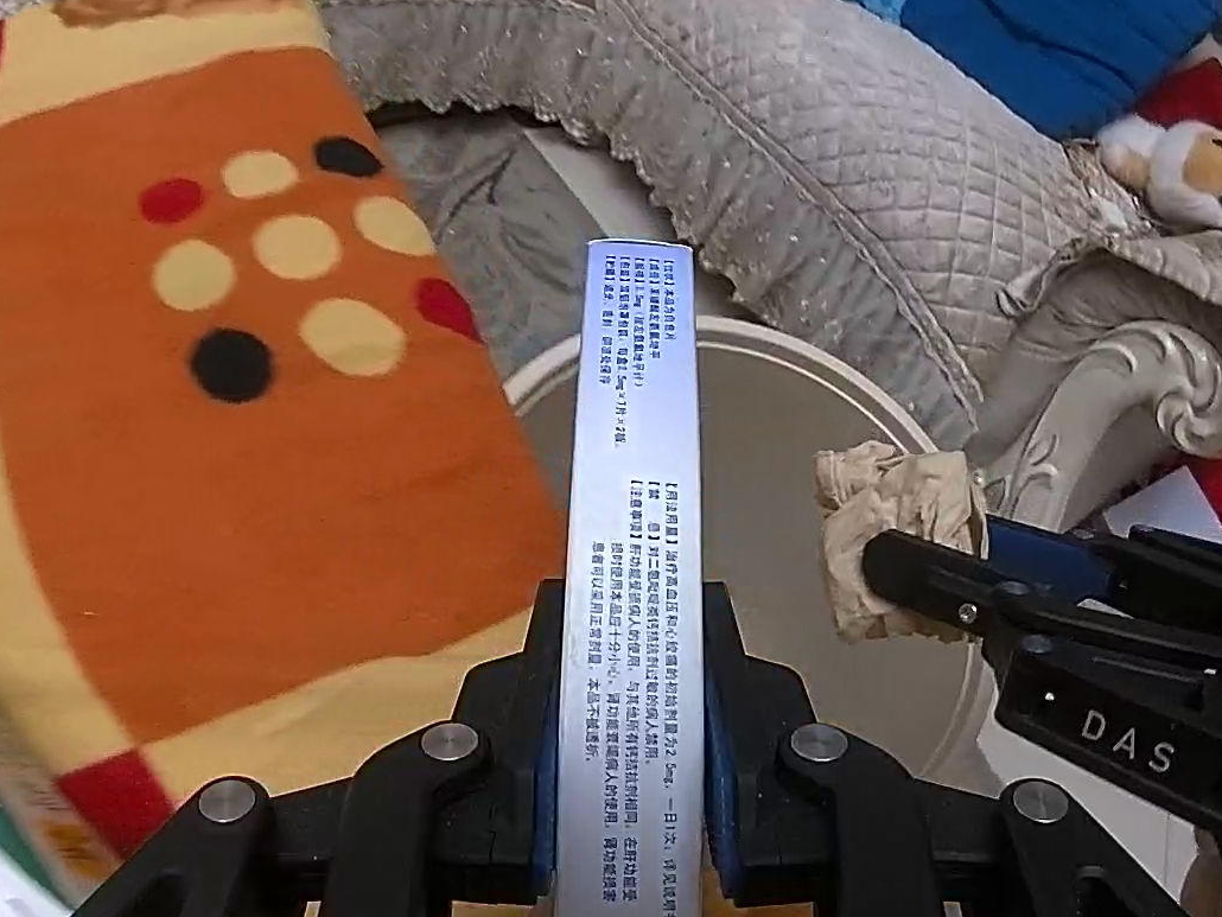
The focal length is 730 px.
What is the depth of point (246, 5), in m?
0.346
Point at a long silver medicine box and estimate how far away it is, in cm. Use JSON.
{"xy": [629, 511], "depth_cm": 9.7}
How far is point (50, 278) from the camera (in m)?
0.207
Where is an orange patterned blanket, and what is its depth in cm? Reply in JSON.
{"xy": [166, 369], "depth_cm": 20.1}
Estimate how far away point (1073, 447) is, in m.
0.600
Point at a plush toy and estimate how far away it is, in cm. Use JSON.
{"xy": [1210, 167], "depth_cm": 66.5}
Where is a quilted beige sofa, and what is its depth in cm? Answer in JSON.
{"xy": [819, 132], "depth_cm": 73.2}
